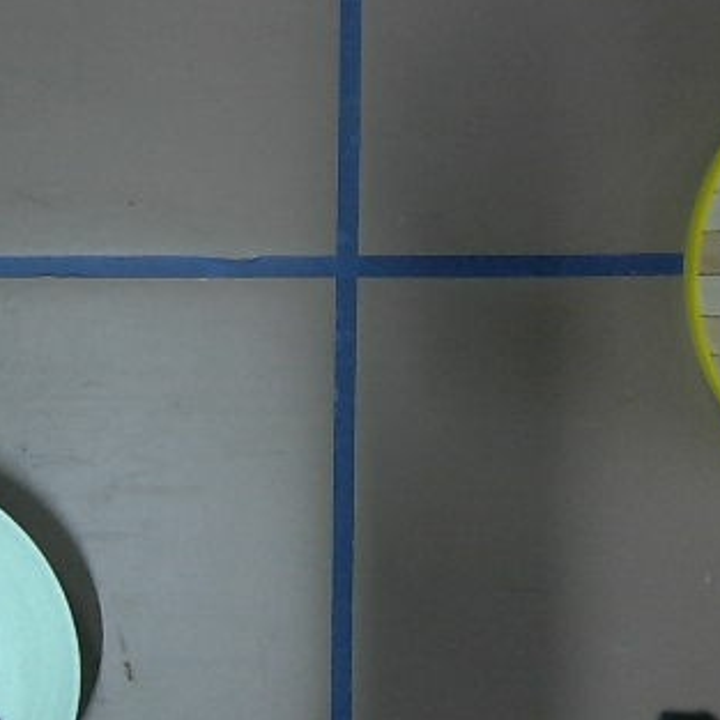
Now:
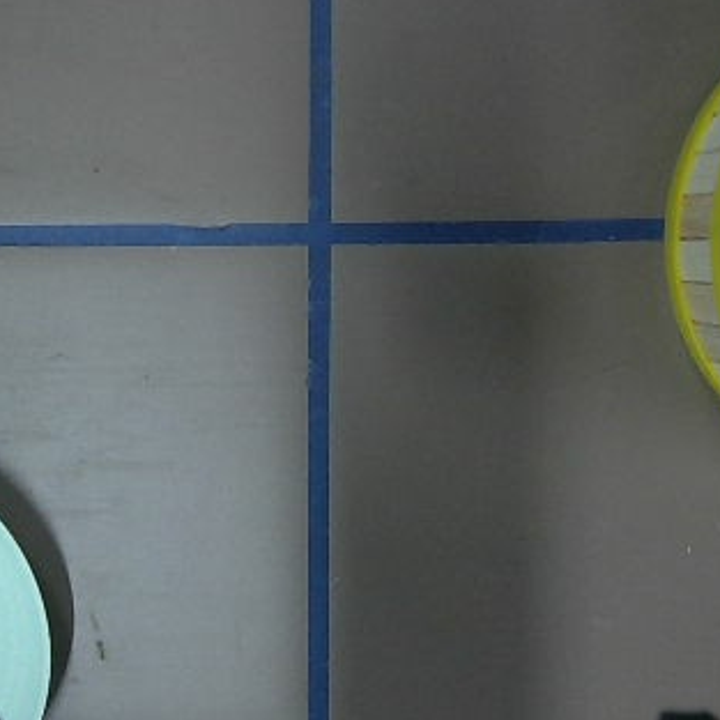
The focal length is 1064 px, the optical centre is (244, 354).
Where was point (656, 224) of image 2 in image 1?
[675, 259]
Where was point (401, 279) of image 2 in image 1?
[426, 311]
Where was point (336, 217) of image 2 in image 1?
[363, 250]
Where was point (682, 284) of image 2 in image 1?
[700, 318]
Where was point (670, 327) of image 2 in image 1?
[689, 360]
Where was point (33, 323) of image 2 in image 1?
[68, 350]
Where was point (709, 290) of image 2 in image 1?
out of view
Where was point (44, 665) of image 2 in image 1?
[74, 686]
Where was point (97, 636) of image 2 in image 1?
[125, 657]
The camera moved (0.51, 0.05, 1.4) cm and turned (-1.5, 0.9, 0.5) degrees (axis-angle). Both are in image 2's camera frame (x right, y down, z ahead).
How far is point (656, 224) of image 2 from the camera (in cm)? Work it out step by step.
Match in image 1: (675, 259)
Lens distortion: small
With the camera's turn undone = (675, 259) rotated by (1.5, -0.9, -0.5) degrees = (656, 228)
Parallax in y = 228 − 224 = 4 px, too small to triangulate
Estimated depth ≈ 47.7 cm
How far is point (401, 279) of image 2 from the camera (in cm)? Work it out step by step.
Match in image 1: (426, 311)
Lens distortion: small
With the camera's turn undone = (426, 311) rotated by (1.5, -0.9, -0.5) degrees = (409, 282)
Parallax in x = 409 − 401 = 8 px, too small to triangulate
Estimated depth ≈ 48.4 cm
